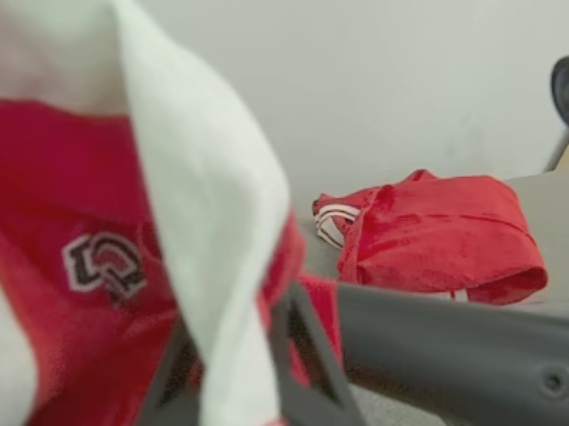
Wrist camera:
point 243,71 z distance from camera:
902 mm
point 477,49 distance from lens:
1286 mm
point 412,222 distance from viewpoint:
602 mm
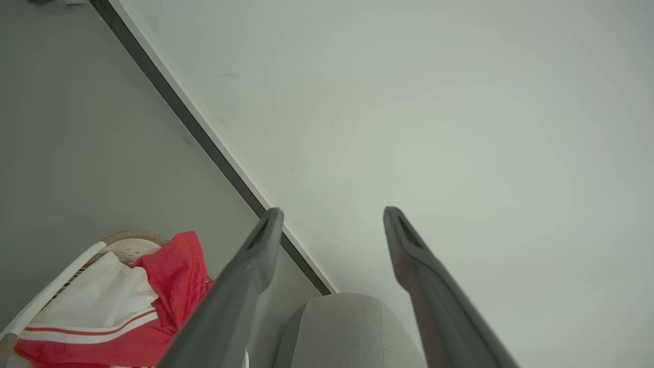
point 600,223 z distance from camera:
700 mm
point 332,37 distance from lens:
527 mm
point 267,95 distance from viewpoint:
614 mm
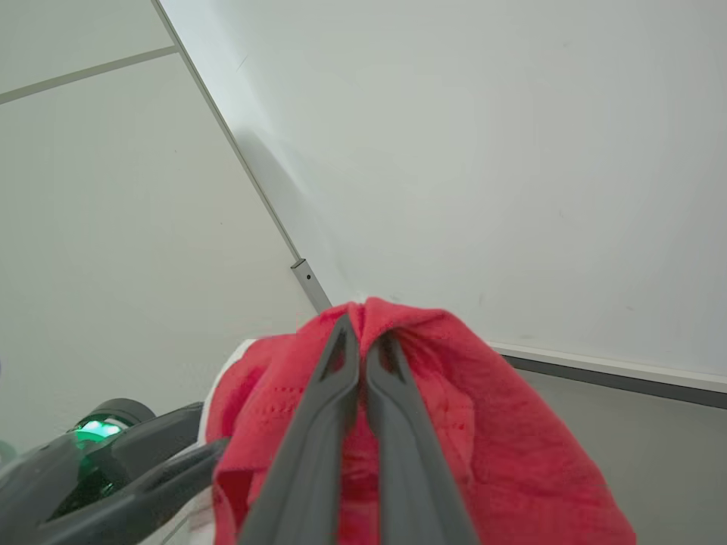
point 561,66 z distance from camera:
500 mm
point 510,91 distance from lens:
567 mm
point 76,217 distance from viewpoint:
536 mm
